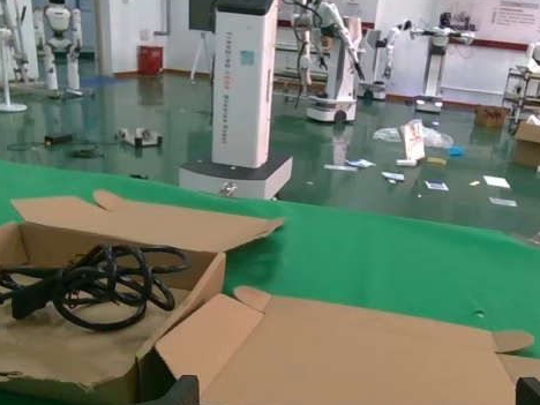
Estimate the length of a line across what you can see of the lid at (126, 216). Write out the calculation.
Actual size ≈ 31.2 cm
Edges: (14, 199), (258, 238)
Apparent size = √((258 − 14)² + (238 − 199)²) = 247 px
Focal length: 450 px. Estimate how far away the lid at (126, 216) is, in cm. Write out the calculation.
Depth = focal length × actual size / apparent size = 450 × 31.2 / 247 = 56.8 cm
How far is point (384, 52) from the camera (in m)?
6.712
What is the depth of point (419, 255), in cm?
64.9
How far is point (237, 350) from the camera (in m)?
0.368
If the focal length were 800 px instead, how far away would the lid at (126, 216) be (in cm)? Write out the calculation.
Depth = focal length × actual size / apparent size = 800 × 31.2 / 247 = 101.1 cm
